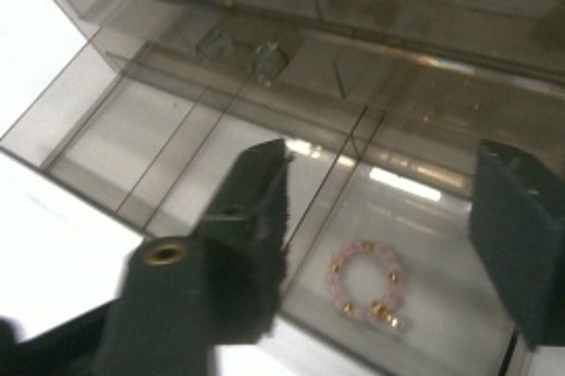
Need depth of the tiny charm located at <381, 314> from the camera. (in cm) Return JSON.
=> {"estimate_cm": 14.9}
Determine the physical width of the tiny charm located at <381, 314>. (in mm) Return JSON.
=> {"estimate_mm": 24}
